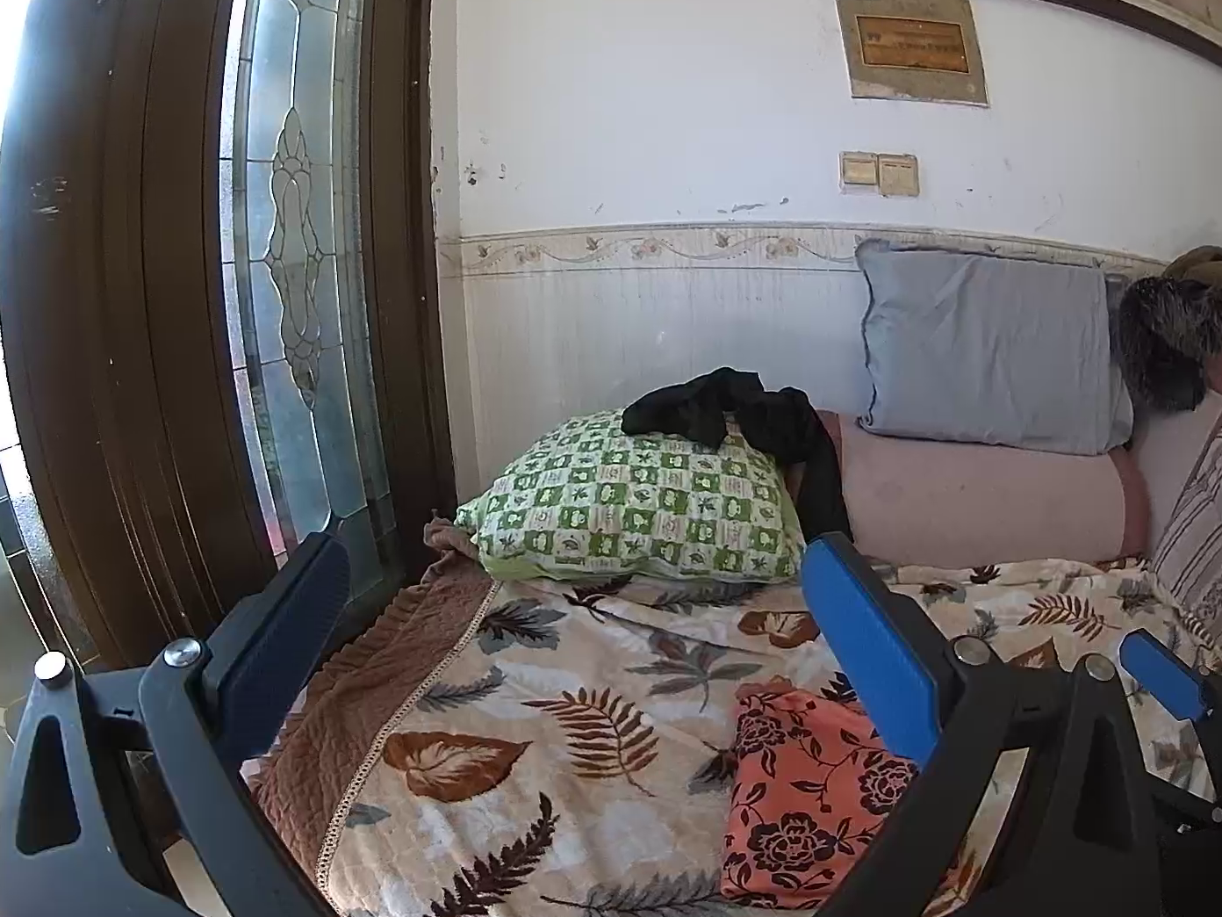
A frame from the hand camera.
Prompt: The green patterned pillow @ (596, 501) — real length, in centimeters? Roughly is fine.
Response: 49

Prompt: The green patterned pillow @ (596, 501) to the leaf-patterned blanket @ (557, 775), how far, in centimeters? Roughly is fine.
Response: 42

